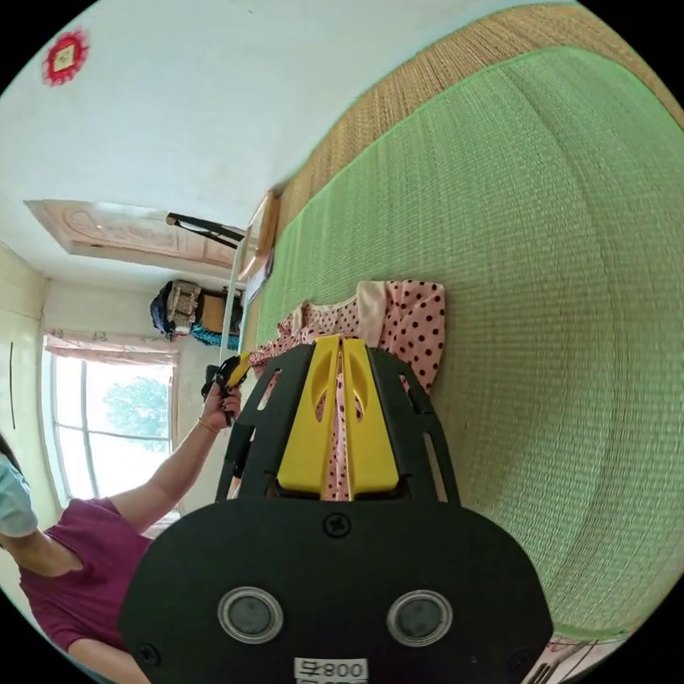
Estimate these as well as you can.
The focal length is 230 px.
(1) which one closer to camera, the surface at (x=168, y=432) or the surface at (x=348, y=216)?
Solution: For the surface at (x=168, y=432) versus the surface at (x=348, y=216), closer to the camera is the surface at (x=348, y=216).
(2) How far is the surface at (x=473, y=467) from me, looking through this camera (centimeters)?
Solution: The surface at (x=473, y=467) is at a depth of 20.8cm.
(3) Say how much deeper the surface at (x=183, y=349) sits than the surface at (x=520, y=503). I need it in centimeters.
Solution: The additional distance from the camera to the surface at (x=183, y=349), beyond the surface at (x=520, y=503), is 273.8cm.
